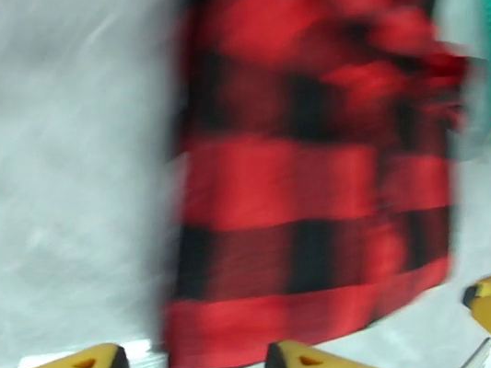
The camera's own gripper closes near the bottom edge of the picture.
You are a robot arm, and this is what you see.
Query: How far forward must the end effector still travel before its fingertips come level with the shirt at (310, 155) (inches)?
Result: 4.5 in.
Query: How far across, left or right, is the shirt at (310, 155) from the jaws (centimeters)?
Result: 5.5 cm to the right.
